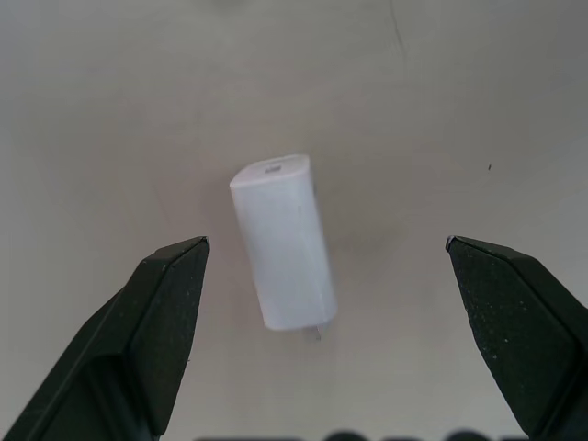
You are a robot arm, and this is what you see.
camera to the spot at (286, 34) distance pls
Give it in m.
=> 0.118 m
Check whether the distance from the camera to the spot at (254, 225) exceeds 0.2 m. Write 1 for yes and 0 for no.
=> 0
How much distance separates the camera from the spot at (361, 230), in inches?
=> 5.3 in
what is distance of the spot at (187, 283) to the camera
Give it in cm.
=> 8.6 cm
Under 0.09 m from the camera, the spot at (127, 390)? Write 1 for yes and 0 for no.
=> 1
